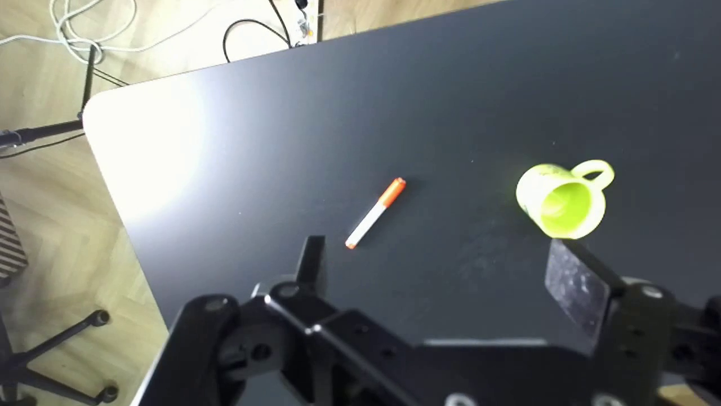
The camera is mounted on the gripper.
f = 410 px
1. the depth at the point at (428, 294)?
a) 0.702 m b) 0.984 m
a
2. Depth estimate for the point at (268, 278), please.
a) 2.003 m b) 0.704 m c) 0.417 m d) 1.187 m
b
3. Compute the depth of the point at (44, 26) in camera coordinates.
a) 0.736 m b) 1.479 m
b
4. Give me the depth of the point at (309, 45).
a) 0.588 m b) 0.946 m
a
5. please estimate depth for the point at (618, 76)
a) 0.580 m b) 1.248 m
a
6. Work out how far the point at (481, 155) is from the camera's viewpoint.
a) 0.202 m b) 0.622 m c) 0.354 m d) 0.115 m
b
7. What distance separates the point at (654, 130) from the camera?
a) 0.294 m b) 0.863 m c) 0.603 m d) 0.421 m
c
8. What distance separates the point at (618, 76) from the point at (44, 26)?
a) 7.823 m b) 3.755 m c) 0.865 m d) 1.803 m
d
